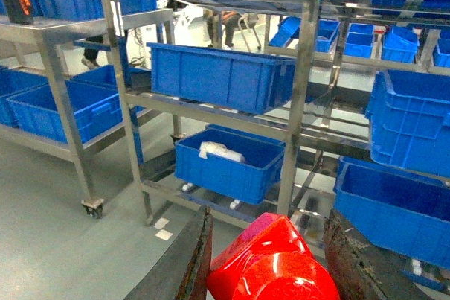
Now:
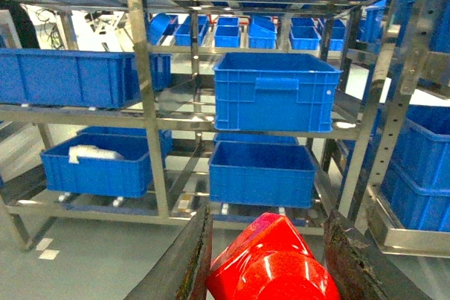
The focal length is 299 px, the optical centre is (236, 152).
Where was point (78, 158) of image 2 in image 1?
[207, 154]
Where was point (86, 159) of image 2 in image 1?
[214, 157]
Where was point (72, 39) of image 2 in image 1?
[219, 38]
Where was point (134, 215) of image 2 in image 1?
[248, 223]
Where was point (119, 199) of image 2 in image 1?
[235, 202]
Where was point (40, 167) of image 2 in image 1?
[170, 153]
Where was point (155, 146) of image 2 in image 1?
[290, 161]
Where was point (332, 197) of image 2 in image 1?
out of view
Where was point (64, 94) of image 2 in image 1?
[212, 93]
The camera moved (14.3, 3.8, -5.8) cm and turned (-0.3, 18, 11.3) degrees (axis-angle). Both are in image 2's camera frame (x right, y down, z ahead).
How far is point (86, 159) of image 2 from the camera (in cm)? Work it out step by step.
In image 1: (214, 157)
Lens distortion: small
Without the rotation = (214, 157) rotated by (0.3, -18, -11.3) degrees = (116, 170)
Parallax in x = 116 - 86 = 30 px
Pixels from centre = 116 - 236 = -120 px
Depth = (focal length * move right - pixels from centre * move ahead) / parallax = (299 * 14.3 - (-120) * (-5.8)) / 30 = (4275.7 - 696) / 30 = 3579.7 / 30 = 119.3 cm
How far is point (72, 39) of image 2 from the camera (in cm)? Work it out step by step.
In image 1: (219, 38)
Lens distortion: small
Without the rotation = (219, 38) rotated by (0.3, -18, -11.3) degrees = (95, 42)
Parallax in x = 95 - 72 = 23 px
Pixels from centre = 95 - 236 = -141 px
Depth = (focal length * move right - pixels from centre * move ahead) / parallax = (299 * 14.3 - (-141) * (-5.8)) / 23 = (4275.7 - 817.8) / 23 = 3457.9 / 23 = 150.3 cm
